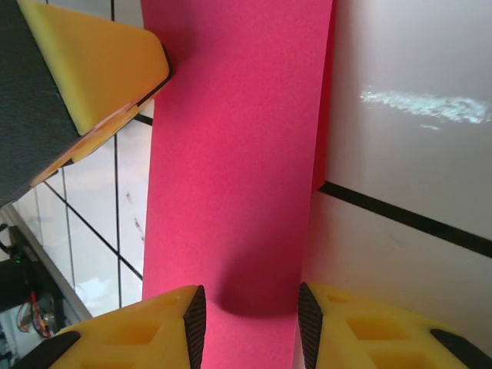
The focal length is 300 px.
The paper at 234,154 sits 5.0 cm from the gripper's fingertips.
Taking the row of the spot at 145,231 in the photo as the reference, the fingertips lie below it.
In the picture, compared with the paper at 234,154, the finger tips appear lower.
